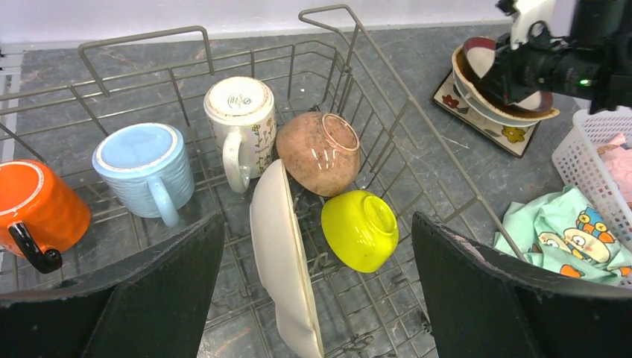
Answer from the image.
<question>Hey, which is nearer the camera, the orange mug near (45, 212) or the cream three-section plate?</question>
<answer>the cream three-section plate</answer>
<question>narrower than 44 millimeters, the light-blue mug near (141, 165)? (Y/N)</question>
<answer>N</answer>
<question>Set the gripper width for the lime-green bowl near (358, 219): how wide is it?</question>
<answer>101 millimeters</answer>
